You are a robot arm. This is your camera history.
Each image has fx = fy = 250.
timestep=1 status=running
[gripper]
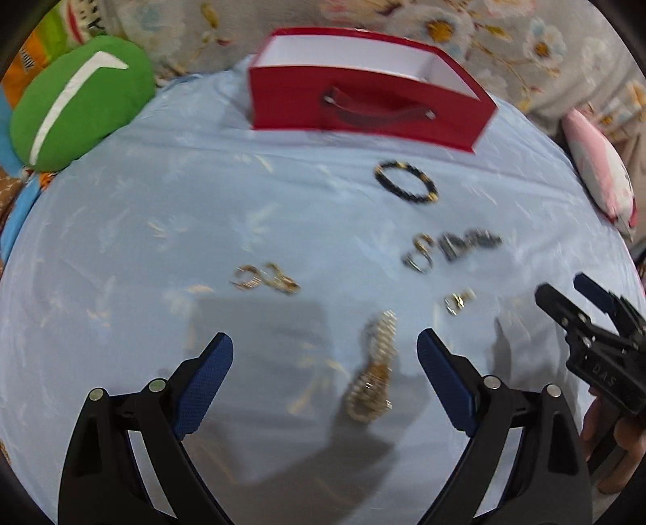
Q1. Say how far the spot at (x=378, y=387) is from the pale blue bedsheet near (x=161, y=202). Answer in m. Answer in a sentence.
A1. My estimate is 0.245 m.

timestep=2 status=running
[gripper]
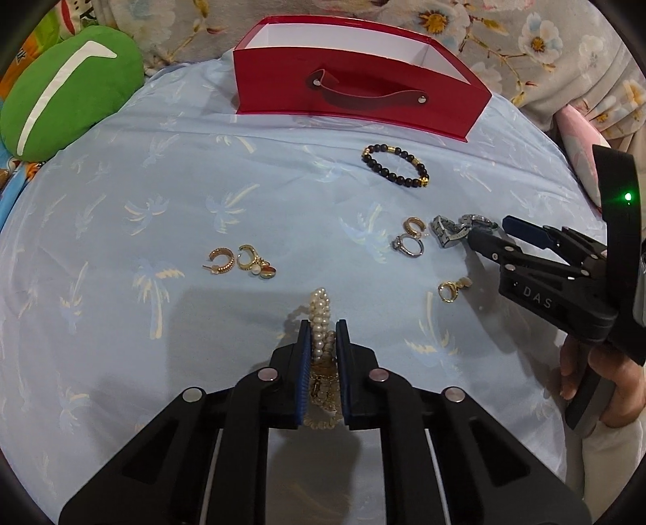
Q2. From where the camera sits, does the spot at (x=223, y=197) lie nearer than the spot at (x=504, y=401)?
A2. nope

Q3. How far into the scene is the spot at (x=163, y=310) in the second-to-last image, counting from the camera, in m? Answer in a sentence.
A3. That's 0.149 m.

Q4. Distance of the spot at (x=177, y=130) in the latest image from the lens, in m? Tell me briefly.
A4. Estimated at 0.228 m.

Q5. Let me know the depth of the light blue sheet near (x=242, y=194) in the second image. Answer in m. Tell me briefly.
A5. Depth: 0.182 m.

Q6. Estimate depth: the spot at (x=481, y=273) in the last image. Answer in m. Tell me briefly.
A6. 0.170 m, roughly.

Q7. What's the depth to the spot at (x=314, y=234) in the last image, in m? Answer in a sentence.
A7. The camera is 0.170 m from the spot at (x=314, y=234) in the last image.

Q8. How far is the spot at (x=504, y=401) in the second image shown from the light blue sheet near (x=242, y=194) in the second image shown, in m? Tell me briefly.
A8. 0.248 m or so.

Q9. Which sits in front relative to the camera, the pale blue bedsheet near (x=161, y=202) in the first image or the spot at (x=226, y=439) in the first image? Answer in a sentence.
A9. The spot at (x=226, y=439) in the first image is closer to the camera.

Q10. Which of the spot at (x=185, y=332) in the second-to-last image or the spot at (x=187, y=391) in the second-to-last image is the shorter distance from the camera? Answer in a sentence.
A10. The spot at (x=187, y=391) in the second-to-last image is nearer.

